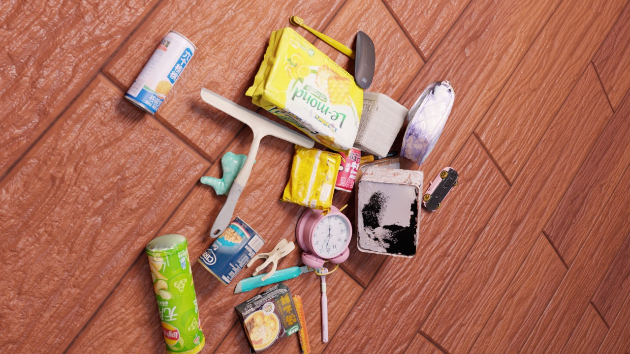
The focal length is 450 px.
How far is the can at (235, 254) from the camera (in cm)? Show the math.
Edge pixels: (252, 228), (211, 273)
True span ≈ 11.5 cm
Span in pixels = √((252 − 211)² + (273 − 228)²) = 61 px
Depth = focal length × true span ÷ span in pixels = 450 × 11.5 ÷ 61 = 84.8 cm
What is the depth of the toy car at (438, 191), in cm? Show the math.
Edge pixels: (454, 169), (425, 208)
True span ≈ 12.4 cm
Span in pixels = √((454 − 425)² + (208 − 169)²) = 49 px
Depth = focal length × true span ÷ span in pixels = 450 × 12.4 ÷ 49 = 113.9 cm
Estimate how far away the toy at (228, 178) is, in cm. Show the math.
Edge pixels: (240, 154), (218, 195)
True span ≈ 8.8 cm
Span in pixels = √((240 − 218)² + (195 − 154)²) = 47 px
Depth = focal length × true span ÷ span in pixels = 450 × 8.8 ÷ 47 = 84.3 cm
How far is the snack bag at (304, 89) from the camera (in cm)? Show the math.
Edge pixels: (262, 61), (360, 119)
True span ≈ 21.9 cm
Span in pixels = √((360 − 262)² + (119 − 61)²) = 114 px
Depth = focal length × true span ÷ span in pixels = 450 × 21.9 ÷ 114 = 86.4 cm
